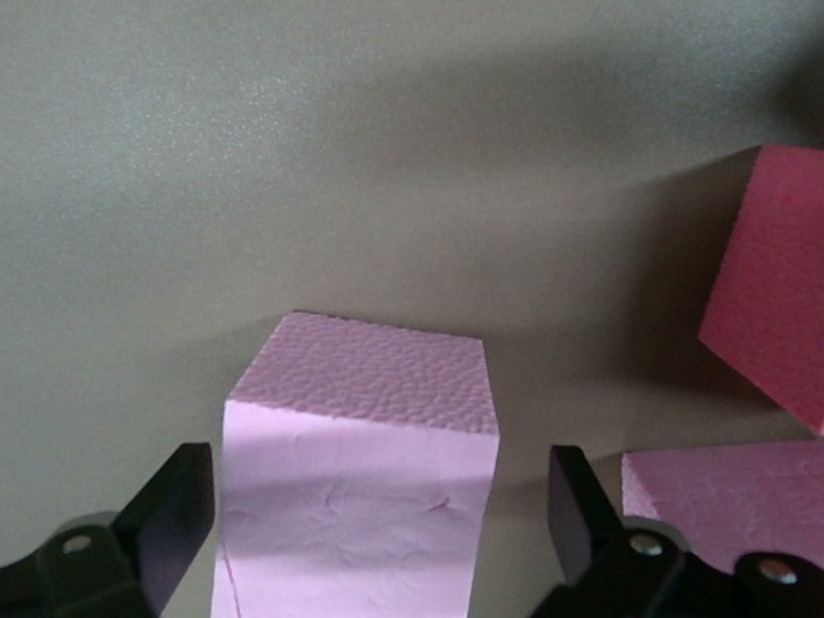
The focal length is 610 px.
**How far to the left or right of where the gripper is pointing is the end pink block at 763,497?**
right: 11 cm

